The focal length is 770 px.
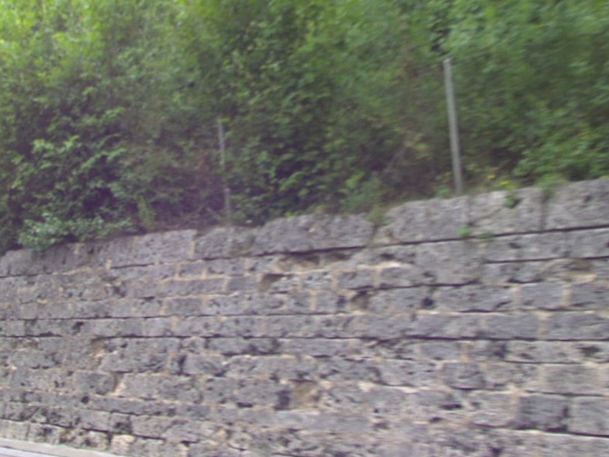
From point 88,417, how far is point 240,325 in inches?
84.5

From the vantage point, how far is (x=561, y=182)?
6.96m

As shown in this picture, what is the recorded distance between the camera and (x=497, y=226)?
245 inches

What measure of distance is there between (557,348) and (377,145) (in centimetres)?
265

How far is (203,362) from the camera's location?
7.42 meters

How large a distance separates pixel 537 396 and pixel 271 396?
7.55ft

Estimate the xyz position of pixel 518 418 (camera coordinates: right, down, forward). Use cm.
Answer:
(151, 132, 561)

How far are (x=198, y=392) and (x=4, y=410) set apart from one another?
3.11m

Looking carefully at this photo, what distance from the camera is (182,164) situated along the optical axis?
908 centimetres

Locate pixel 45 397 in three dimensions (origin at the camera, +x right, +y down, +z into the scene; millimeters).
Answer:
(-3008, 1897, 8520)

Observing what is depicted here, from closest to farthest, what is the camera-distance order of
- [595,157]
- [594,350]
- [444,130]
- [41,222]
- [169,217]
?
[594,350] → [595,157] → [444,130] → [169,217] → [41,222]

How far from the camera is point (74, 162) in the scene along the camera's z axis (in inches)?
373

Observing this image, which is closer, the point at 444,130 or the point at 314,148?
the point at 444,130

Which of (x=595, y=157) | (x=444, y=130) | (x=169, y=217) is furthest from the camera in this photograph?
(x=169, y=217)

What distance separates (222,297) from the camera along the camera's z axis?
7.56m

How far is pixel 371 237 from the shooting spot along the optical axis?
6850 millimetres

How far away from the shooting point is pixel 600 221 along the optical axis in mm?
5818

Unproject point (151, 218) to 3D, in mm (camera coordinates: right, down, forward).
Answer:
(-1741, -122, 8623)

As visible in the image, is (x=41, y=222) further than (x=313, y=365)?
Yes

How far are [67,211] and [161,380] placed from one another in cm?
298

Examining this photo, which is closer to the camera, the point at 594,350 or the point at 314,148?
the point at 594,350

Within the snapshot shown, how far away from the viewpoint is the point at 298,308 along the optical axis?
7021 mm

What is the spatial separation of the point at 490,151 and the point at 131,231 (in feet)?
13.2
